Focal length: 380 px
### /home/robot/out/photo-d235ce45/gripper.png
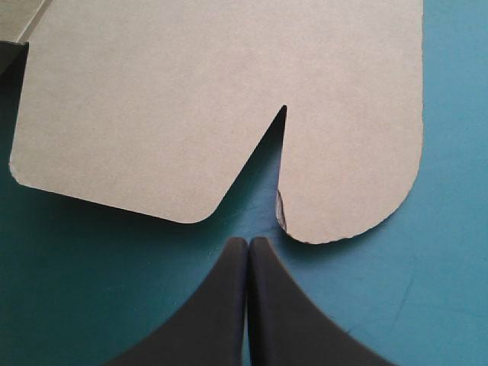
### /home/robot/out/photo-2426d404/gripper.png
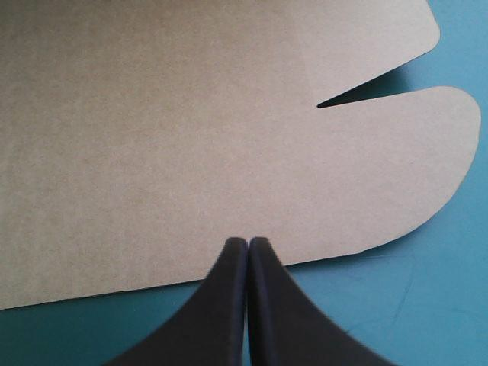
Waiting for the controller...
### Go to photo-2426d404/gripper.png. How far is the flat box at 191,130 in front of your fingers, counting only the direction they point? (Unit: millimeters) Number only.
168

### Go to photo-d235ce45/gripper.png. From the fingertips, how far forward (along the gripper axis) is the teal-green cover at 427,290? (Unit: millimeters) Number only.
80

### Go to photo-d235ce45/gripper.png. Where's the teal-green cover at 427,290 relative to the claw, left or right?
right

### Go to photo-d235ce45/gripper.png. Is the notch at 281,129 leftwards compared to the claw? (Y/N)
N

